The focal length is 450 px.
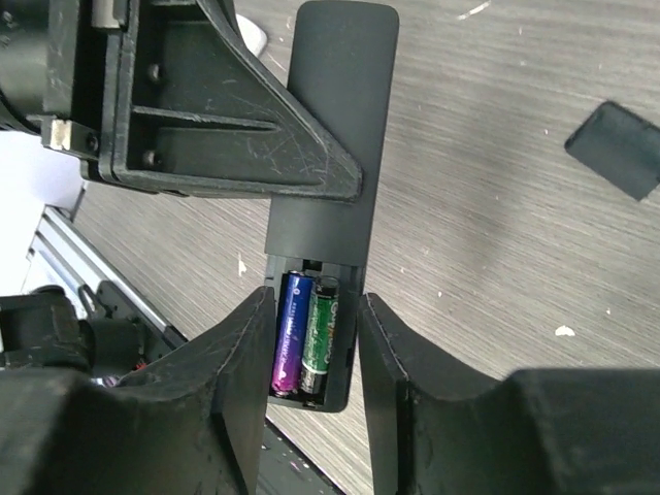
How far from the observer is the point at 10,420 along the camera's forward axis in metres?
0.03

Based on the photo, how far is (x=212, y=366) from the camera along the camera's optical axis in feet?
0.27

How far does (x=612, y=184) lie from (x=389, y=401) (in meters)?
0.27

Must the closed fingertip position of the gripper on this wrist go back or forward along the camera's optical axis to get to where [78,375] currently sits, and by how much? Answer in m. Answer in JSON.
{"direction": "back", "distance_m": 0.115}

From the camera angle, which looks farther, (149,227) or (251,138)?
(149,227)

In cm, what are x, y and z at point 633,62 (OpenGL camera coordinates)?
(18.8, 11.5, -27.6)

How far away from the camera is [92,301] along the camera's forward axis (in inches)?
21.31

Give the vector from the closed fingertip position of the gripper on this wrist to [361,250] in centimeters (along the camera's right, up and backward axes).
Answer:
(1.6, 1.6, -1.3)

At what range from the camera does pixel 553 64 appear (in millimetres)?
302

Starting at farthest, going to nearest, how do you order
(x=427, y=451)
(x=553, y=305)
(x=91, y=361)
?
(x=91, y=361), (x=553, y=305), (x=427, y=451)

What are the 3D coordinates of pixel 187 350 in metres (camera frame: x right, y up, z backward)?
(-0.030, -0.021, -0.092)

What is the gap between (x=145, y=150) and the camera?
153mm

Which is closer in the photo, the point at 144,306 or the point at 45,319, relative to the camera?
the point at 45,319

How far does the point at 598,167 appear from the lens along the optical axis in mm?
277

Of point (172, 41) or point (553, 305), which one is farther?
point (553, 305)

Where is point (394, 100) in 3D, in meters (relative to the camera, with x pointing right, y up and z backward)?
(0.052, 0.120, -0.364)

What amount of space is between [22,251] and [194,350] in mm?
730

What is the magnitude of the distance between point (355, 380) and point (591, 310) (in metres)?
0.17

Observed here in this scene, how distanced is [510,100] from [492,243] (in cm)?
10.2

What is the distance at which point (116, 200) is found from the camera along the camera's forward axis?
0.57 metres

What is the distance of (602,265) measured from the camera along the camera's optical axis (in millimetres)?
272

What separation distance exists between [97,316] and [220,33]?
1.542 feet

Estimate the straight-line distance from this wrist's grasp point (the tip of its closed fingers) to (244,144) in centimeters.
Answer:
6.0

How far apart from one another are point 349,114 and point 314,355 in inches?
3.41

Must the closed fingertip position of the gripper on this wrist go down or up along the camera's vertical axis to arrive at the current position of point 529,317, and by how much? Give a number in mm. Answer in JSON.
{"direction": "down", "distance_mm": 28}

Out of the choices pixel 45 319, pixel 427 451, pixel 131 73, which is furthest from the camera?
pixel 45 319

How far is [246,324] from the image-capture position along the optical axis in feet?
0.35
